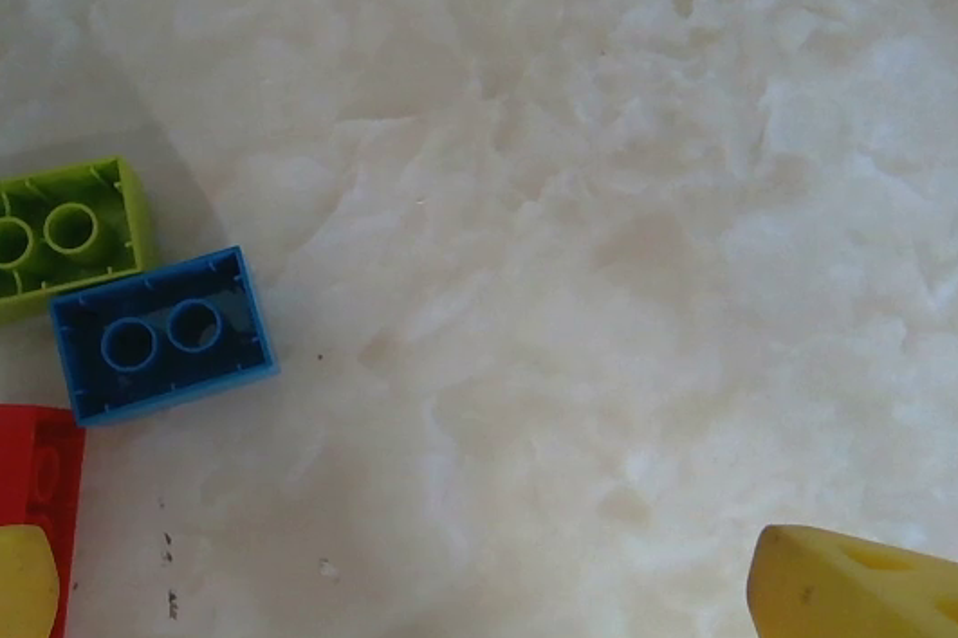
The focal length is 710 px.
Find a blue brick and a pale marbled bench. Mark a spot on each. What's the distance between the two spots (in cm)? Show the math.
Blue brick: at (163, 334), depth ≈ 17.5 cm
Pale marbled bench: at (581, 217), depth ≈ 20.8 cm
Gap in the image plane ≈ 11.6 cm
Depth gap = 20.8 - 17.5 = 3.3 cm
Straight-line distance = √(gap in the image plane² + depth gap²) = √(11.6² + 3.3²) = 12.1 cm
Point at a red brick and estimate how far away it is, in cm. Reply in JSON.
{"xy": [4, 478], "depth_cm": 15.4}
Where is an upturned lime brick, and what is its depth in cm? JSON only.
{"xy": [4, 244], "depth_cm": 17.9}
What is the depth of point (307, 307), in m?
0.198
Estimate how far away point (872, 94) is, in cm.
22.2
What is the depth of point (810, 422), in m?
0.200
